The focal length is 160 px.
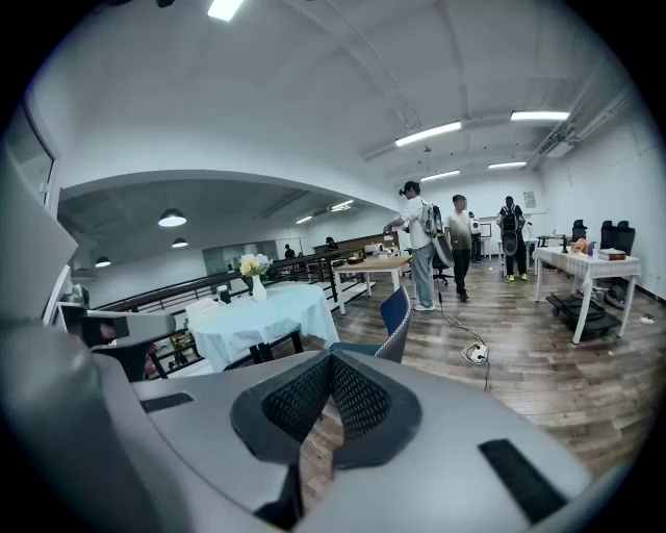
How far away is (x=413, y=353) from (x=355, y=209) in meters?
5.985

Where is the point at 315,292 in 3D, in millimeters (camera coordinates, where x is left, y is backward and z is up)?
(126, -1139, -160)

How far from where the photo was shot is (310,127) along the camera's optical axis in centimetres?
235.7

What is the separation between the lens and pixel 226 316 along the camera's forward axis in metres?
0.838

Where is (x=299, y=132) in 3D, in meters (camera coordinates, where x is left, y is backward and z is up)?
(0.585, -2.179, 2.374)

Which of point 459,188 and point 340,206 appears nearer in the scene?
point 459,188

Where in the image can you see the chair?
(394, 312)

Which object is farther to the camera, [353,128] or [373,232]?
[373,232]

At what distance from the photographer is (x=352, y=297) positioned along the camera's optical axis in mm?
2961

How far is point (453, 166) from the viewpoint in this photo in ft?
12.491

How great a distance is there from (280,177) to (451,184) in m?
5.662

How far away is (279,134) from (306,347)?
3005 mm

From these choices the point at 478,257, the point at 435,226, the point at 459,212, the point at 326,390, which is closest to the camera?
the point at 326,390

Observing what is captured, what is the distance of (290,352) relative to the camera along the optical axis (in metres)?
1.586

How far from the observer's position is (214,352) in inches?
25.19

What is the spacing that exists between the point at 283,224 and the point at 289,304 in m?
5.874

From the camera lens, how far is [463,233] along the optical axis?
205.4cm

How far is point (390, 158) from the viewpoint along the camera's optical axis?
387.2cm
